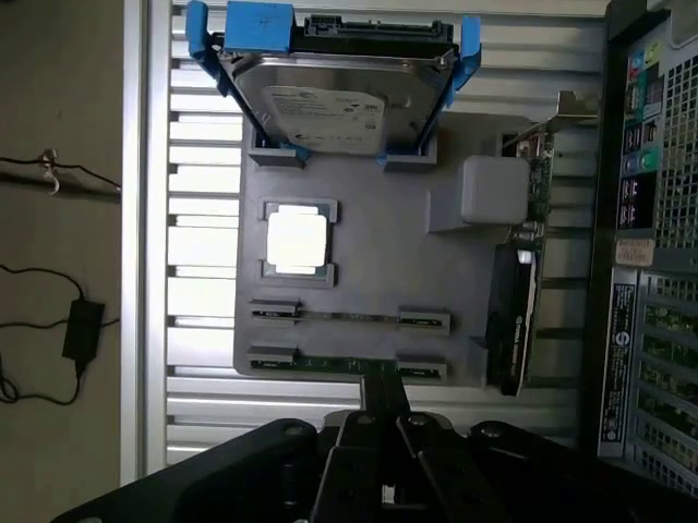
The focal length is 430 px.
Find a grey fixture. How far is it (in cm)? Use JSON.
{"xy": [360, 272], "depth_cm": 32.4}
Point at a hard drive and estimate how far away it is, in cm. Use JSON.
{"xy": [327, 114], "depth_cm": 23.2}
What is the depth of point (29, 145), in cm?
118.2
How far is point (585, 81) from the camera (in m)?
0.32
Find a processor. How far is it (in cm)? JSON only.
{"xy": [298, 239], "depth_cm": 31.0}
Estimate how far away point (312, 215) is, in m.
0.31
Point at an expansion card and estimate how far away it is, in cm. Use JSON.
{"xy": [522, 316], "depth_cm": 25.0}
